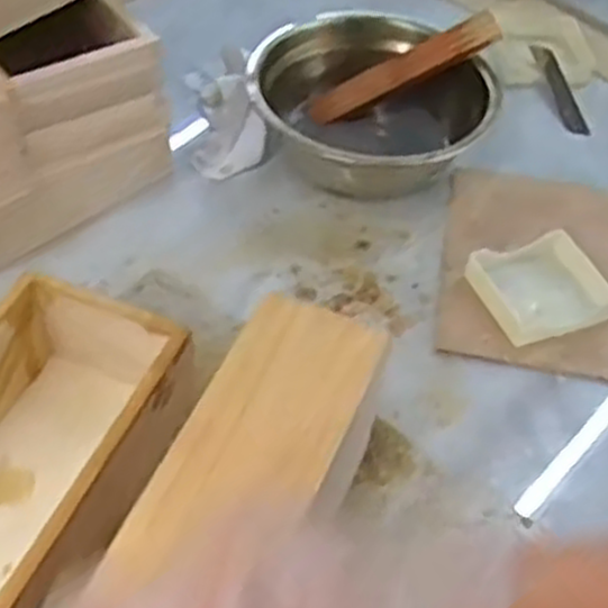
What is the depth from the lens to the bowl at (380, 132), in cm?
63.4
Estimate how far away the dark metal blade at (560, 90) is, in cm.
71.7
